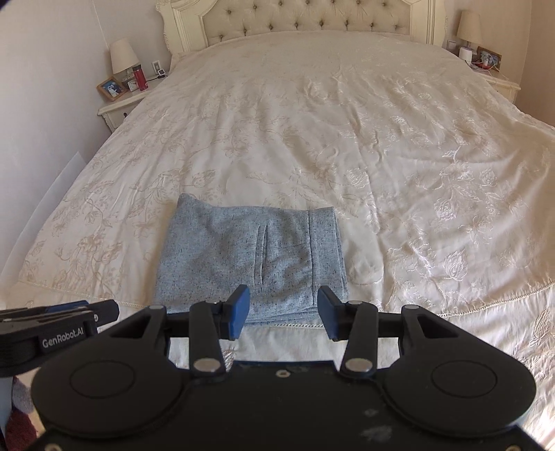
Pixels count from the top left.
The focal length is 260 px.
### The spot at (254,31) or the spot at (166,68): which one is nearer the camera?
the spot at (254,31)

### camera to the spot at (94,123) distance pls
140.8 cm

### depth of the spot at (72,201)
54.3 cm

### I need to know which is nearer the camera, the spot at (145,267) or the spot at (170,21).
the spot at (145,267)

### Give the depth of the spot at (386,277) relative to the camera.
32.0 cm

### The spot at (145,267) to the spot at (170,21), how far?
173.0 cm

